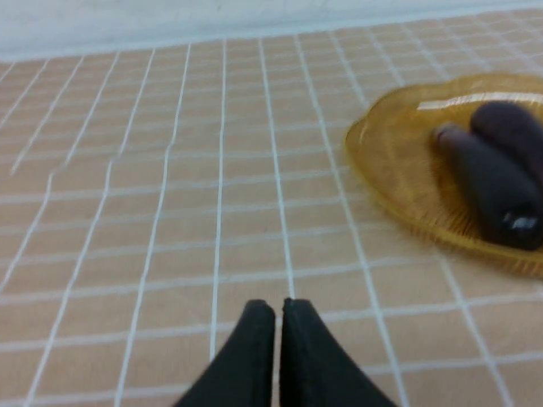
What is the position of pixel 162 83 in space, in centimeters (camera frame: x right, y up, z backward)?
(-12.5, 13.7, -58.6)

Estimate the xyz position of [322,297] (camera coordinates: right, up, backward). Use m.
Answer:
(0.031, -0.056, -0.304)

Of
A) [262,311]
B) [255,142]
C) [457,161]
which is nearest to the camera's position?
[262,311]

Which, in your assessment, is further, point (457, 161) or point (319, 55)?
point (319, 55)

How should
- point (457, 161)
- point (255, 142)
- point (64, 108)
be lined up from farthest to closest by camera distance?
point (64, 108)
point (255, 142)
point (457, 161)

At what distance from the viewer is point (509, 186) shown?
326 millimetres

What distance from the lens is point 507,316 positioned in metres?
0.285

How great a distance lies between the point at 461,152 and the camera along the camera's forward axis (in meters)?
0.373

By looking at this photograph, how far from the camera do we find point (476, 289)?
302 mm

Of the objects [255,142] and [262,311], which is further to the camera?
[255,142]

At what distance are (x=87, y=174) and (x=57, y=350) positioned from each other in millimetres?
189

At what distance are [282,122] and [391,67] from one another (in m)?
0.177

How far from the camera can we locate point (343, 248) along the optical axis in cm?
33.9

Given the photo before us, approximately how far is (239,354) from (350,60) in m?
0.571

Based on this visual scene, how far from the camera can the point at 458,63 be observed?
1.933 feet

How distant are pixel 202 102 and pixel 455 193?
0.926 feet

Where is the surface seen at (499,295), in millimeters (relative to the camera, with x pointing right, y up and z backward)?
(132, -53, -298)

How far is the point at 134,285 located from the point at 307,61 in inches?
15.47

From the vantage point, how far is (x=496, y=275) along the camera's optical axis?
0.310 m

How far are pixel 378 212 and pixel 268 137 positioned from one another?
14.5cm

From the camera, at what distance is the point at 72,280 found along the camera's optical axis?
1.084 feet

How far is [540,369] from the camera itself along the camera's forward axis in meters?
0.256

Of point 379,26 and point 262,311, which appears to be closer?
point 262,311
